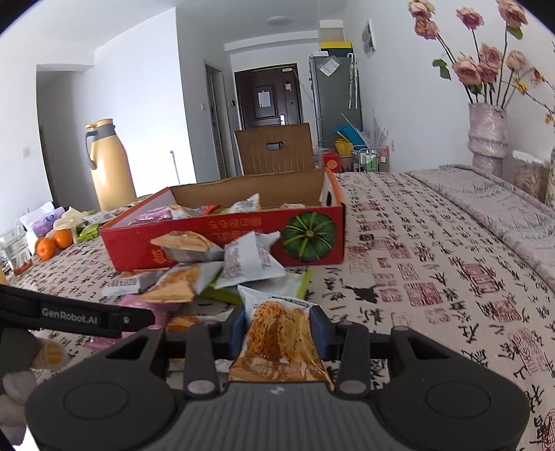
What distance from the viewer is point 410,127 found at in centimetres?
132.4

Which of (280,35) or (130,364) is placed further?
(280,35)

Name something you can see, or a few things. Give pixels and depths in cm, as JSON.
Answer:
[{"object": "orange-and-white oat cracker packet", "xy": [279, 338], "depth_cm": 11.6}]

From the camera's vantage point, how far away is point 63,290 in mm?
297

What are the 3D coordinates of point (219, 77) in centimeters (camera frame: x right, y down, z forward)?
(-95.4, -280.6, 342.5)

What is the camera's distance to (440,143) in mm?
991

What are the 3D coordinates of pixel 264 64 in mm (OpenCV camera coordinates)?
(-258, -3391, 3805)

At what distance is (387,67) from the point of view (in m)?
1.437

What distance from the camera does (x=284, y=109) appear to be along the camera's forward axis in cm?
424.8

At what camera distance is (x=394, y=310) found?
8.14 inches

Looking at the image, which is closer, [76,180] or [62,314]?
[62,314]

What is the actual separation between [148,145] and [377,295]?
3191 millimetres

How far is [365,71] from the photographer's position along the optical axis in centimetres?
205.5

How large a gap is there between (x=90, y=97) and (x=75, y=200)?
1596mm

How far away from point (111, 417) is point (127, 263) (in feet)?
1.094

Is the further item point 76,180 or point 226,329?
point 76,180

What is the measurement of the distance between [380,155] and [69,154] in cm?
406.4

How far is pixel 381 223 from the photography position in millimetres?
377
